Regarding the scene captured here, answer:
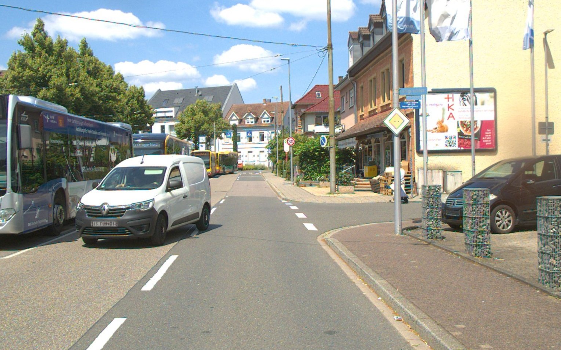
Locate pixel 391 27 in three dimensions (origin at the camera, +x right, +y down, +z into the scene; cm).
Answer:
(258, -328, 1386)

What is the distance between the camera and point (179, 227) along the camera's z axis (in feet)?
49.3

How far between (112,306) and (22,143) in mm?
6211

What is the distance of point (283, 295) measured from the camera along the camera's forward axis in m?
7.31

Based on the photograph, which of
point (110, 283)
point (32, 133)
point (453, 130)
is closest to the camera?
point (110, 283)

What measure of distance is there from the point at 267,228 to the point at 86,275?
6.98 metres

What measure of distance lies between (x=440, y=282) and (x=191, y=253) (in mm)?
4861

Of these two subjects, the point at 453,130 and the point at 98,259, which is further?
the point at 453,130

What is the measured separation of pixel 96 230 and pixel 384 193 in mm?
18900

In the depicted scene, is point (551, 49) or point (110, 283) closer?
point (110, 283)

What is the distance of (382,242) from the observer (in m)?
11.3

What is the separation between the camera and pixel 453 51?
27782 mm

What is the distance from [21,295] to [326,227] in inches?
380

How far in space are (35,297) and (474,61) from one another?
2450cm

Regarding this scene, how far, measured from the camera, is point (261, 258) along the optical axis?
10.3 meters

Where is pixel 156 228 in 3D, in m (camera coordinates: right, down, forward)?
(-2.46, 1.00, 11.72)

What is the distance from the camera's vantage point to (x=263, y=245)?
12.0 m

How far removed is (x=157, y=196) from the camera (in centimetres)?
1200

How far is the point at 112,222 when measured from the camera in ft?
38.1

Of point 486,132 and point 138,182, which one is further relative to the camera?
point 486,132

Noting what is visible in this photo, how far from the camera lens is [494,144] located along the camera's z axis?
2791 cm

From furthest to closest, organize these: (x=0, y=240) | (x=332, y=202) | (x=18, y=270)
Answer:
1. (x=332, y=202)
2. (x=0, y=240)
3. (x=18, y=270)

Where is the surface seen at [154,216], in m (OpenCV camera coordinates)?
(-2.48, 0.77, 11.65)
